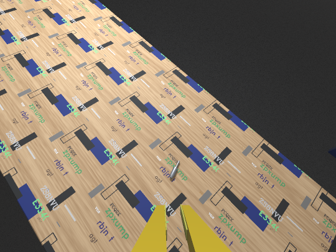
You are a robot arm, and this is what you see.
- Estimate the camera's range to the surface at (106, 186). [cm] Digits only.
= 37.2
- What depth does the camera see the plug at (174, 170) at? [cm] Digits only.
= 39.5
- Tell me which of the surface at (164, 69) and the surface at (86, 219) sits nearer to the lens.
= surface at (86, 219)
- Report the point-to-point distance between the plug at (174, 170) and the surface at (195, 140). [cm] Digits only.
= 9.6
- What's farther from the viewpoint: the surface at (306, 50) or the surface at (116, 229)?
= surface at (306, 50)
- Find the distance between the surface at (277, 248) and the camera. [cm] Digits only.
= 35.6
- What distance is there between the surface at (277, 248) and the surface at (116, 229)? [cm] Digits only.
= 31.0
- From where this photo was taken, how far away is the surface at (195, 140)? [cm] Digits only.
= 44.8
